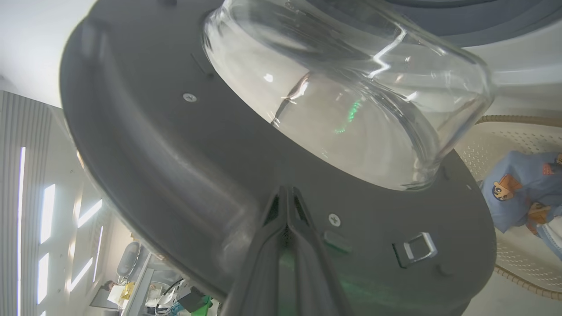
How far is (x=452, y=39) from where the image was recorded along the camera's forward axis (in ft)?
0.946

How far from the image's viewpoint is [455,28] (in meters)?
0.281

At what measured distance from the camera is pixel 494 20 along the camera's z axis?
0.249 meters

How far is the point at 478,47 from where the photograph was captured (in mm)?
279

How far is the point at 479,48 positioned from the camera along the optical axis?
0.919 ft

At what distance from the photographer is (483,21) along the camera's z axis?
25.8 cm

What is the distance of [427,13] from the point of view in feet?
0.971
